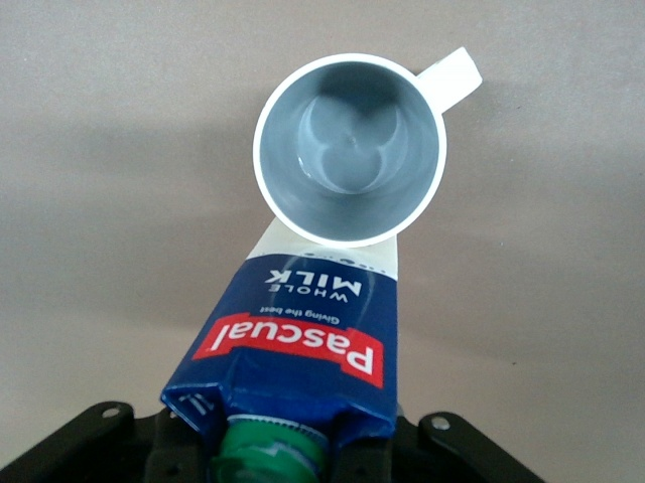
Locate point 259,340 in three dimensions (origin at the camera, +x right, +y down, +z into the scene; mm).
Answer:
(-18, 26, 105)

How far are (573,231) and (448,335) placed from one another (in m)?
0.111

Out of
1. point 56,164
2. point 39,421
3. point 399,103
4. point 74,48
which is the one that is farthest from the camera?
point 39,421

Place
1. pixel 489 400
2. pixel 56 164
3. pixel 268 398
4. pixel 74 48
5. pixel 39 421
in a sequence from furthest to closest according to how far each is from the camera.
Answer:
pixel 39 421
pixel 489 400
pixel 56 164
pixel 74 48
pixel 268 398

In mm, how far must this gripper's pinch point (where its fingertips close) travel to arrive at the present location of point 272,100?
126

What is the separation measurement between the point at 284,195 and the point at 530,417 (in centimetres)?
27.2

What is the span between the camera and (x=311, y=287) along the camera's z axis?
0.412ft

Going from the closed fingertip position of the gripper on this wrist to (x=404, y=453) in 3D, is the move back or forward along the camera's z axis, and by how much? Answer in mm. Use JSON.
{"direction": "back", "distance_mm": 67}

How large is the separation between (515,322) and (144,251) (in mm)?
281

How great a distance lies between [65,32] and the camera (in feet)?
0.809

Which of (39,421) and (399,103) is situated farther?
(39,421)

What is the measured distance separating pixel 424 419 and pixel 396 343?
2.3 cm

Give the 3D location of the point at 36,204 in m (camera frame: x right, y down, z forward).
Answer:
(-0.216, -0.031, 0.289)

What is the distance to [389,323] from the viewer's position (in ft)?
0.400

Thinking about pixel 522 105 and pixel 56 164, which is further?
pixel 56 164

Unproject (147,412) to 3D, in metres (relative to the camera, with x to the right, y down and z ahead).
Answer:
(-0.160, 0.150, 0.348)

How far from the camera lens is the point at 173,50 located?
0.801 feet

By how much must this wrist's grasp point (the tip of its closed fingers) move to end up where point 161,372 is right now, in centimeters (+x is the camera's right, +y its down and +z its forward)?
(-13.0, 4.6, 16.7)

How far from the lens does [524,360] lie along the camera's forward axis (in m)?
0.294

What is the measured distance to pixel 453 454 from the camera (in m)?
0.092

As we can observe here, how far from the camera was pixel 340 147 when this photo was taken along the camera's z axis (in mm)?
250

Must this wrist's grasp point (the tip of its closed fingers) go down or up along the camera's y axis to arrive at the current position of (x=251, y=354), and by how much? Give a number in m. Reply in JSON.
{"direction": "up", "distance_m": 0.034}

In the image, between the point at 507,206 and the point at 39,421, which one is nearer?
the point at 507,206

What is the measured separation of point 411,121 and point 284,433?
0.175m

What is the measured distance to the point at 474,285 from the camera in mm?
278

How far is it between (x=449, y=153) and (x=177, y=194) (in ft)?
0.616

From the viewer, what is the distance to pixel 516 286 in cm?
27.5
